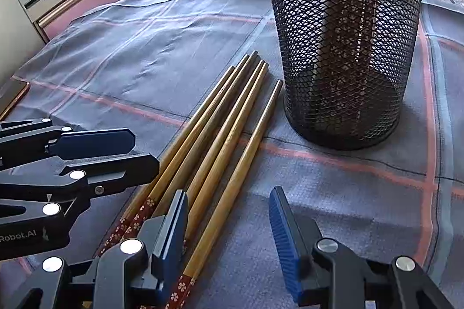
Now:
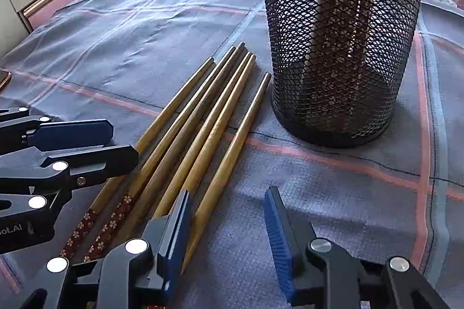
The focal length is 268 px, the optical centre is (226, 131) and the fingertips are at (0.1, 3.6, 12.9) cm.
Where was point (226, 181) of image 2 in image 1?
[241, 184]
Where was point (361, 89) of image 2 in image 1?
[366, 94]
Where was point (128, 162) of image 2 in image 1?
[148, 170]
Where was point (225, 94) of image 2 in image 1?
[240, 101]
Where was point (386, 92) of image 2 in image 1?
[392, 96]
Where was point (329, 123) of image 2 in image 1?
[338, 127]
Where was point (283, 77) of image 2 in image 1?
[293, 85]
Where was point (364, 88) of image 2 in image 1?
[368, 93]
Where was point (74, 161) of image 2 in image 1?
[92, 170]
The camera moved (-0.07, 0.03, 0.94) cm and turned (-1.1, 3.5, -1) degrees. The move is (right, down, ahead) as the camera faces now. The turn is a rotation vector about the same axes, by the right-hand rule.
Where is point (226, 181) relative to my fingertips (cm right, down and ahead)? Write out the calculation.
Match in image 1: (241, 184)
Lens distortion: small
With the camera's turn undone = (241, 184) rotated by (1.1, -3.5, 1) degrees = (224, 179)
Shift in x = 224 − 226 = -2 px, too small to triangulate
Depth by eye ≈ 13.8 cm
Right of the camera = (x − centre x) × depth / focal length = (226 − 226) × 13.8 / 268 = 0.0 cm
Down from the camera = (y − centre y) × depth / focal length = (181 − 131) × 13.8 / 268 = 2.6 cm
From the fingertips = (right, down, depth) − fingertips = (0.0, 2.6, 13.8) − (0.1, 3.6, 12.9) = (-0.1, -1.0, 0.9) cm
Is that point where the fingertips would close? maybe
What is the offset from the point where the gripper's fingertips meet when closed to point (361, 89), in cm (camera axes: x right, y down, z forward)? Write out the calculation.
Match in image 1: (366, 94)
Lens distortion: too large to triangulate
Depth by eye ≈ 11.1 cm
Right of the camera ≈ 6.2 cm
Down from the camera ≈ -1.9 cm
From the fingertips = (right, down, depth) − fingertips = (6.2, -1.9, 11.1) − (0.1, 3.6, 12.9) = (6.1, -5.5, -1.8) cm
Is that point where the fingertips would close? no
